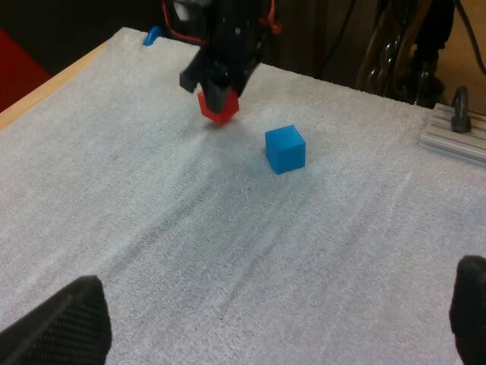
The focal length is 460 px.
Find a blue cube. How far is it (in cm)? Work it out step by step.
Pixel: (286, 149)
Endpoints: (280, 127), (291, 171)
Apparent size = √((291 - 280)² + (171 - 127)²) = 45 px
Physical size ≈ 5.7 cm
Distance = focal length × physical size / apparent size = 460 × 5.7 / 45 = 58.3 cm
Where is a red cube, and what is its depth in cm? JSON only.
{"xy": [231, 103], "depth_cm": 63.1}
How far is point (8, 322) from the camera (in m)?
0.465
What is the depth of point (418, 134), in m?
0.627
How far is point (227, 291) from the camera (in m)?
0.476
